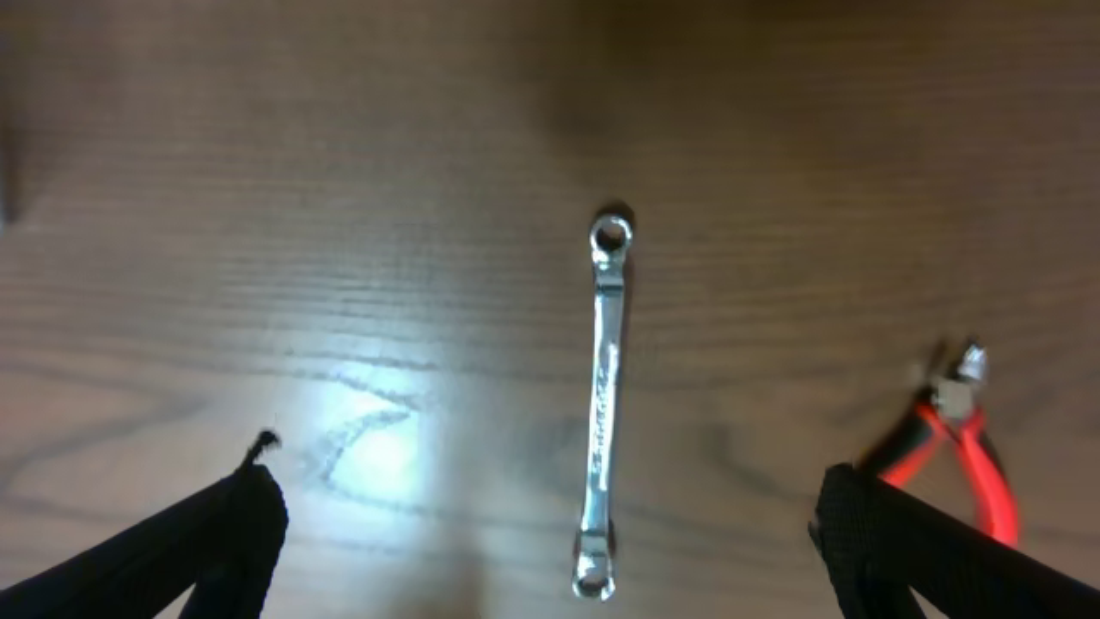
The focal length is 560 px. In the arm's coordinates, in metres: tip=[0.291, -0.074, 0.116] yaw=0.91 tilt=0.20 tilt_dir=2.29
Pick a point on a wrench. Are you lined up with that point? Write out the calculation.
Wrench: pixel (604, 404)
Going straight down, the gripper lands at: (534, 319)
Offset right in the image ≈ 0.028 m
Offset up in the image ≈ -0.034 m
Image right, in the arm's axes = (cos(yaw), sin(yaw)) = (cos(0.91), sin(0.91)) = (0.614, 0.790)
Image up, in the arm's axes = (-sin(yaw), cos(yaw)) = (-0.790, 0.614)
Move = offset right × image right + offset up × image up = 0.028 × (0.614, 0.790) + (-0.034) × (-0.790, 0.614) = (0.044, 0.001) m
New position = tip + move = (0.291, -0.074) + (0.044, 0.001) = (0.335, -0.073) m
Length of the move = √(0.044² + 0.001²) = 0.044 m
Lined up (within 0.02 m)? 0.044 ≥ 0.02, so no
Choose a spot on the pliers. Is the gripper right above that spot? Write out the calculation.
Pliers: pixel (954, 437)
Going straight down, the gripper lands at: (534, 319)
Offset right in the image ≈ 0.172 m
Offset up in the image ≈ -0.049 m
Image right, in the arm's axes = (cos(yaw), sin(yaw)) = (cos(0.91), sin(0.91)) = (0.614, 0.790)
Image up, in the arm's axes = (-sin(yaw), cos(yaw)) = (-0.790, 0.614)
Move = offset right × image right + offset up × image up = 0.172 × (0.614, 0.790) + (-0.049) × (-0.790, 0.614) = (0.144, 0.106) m
New position = tip + move = (0.291, -0.074) + (0.144, 0.106) = (0.435, 0.032) m
Length of the move = √(0.144² + 0.106²) = 0.179 m
Lined up (within 0.02 m)? 0.179 ≥ 0.02, so no
